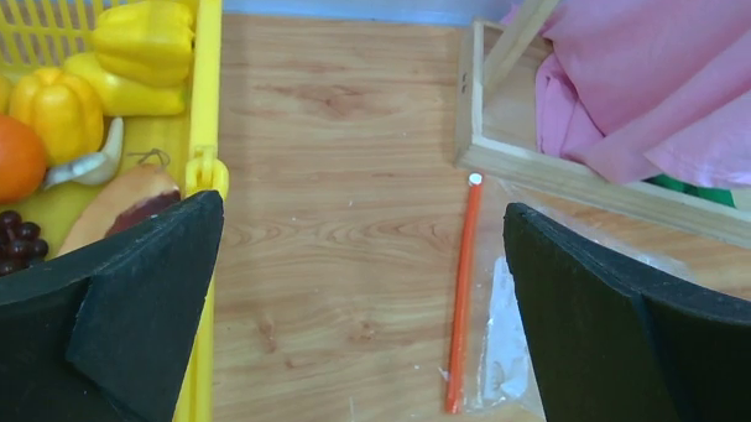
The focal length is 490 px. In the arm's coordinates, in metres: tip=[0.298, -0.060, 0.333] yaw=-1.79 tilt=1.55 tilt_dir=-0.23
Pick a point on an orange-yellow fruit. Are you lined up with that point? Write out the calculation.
Orange-yellow fruit: at (1, 151)
Where the gripper would land, going straight down: (271, 405)
Offset right in the picture ≈ -0.234 m
Offset up in the picture ≈ 0.140 m
Picture right, in the arm's axes = (cos(yaw), sin(yaw)) = (cos(-1.79), sin(-1.79)) = (-0.217, -0.976)
Picture up, in the arm's axes = (-sin(yaw), cos(yaw)) = (0.976, -0.217)
Move = offset right · picture right + offset up · picture up = -0.234 · (-0.217, -0.976) + 0.140 · (0.976, -0.217) = (0.187, 0.198) m
New position = tip + move = (0.298, -0.060) + (0.187, 0.198) = (0.485, 0.138) m
Length of the move = √(0.187² + 0.198²) = 0.272 m
Lined up (within 0.02 m)? 0.272 ≥ 0.02, so no
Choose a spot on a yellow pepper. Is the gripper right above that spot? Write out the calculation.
Yellow pepper: at (53, 102)
Where the gripper would land, going straight down: (271, 405)
Offset right in the picture ≈ -0.219 m
Offset up in the picture ≈ 0.198 m
Picture right, in the arm's axes = (cos(yaw), sin(yaw)) = (cos(-1.79), sin(-1.79)) = (-0.217, -0.976)
Picture up, in the arm's axes = (-sin(yaw), cos(yaw)) = (0.976, -0.217)
Move = offset right · picture right + offset up · picture up = -0.219 · (-0.217, -0.976) + 0.198 · (0.976, -0.217) = (0.241, 0.171) m
New position = tip + move = (0.298, -0.060) + (0.241, 0.171) = (0.539, 0.111) m
Length of the move = √(0.241² + 0.171²) = 0.296 m
Lined up (within 0.02 m)? 0.296 ≥ 0.02, so no
